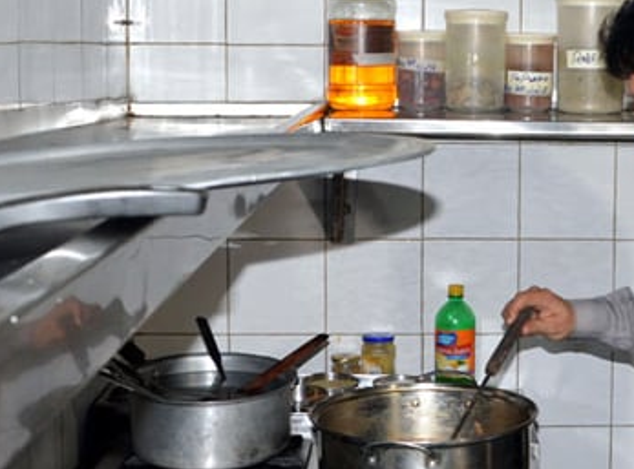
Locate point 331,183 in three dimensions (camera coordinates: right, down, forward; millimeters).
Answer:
(30, -104, 2801)

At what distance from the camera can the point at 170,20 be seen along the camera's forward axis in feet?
9.39

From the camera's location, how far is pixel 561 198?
2.85m

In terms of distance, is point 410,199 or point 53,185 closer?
point 53,185

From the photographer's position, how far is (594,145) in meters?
2.84

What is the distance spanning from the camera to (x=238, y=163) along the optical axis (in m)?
0.68

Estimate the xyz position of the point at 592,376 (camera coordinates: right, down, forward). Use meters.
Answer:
(0.59, 0.31, 2.90)

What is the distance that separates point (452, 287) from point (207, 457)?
0.79 m

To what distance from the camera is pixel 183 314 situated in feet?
9.42

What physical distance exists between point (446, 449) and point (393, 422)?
1.17 ft

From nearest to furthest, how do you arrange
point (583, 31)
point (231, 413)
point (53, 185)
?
point (53, 185) < point (231, 413) < point (583, 31)

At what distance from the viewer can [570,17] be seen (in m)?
2.64

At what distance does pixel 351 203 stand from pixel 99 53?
0.61m

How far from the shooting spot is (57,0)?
226cm

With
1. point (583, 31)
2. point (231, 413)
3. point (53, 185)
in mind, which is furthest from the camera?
point (583, 31)

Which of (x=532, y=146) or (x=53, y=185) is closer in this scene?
(x=53, y=185)

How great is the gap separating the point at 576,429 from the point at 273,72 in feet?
3.29

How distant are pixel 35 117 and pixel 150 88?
776 millimetres

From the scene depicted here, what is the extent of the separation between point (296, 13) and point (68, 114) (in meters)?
0.68

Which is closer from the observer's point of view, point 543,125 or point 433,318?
point 543,125

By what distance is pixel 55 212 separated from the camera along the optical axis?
1.64 ft

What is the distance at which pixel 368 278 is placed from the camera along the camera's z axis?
2876mm

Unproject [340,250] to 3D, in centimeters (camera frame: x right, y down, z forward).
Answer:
(5, 3, 287)
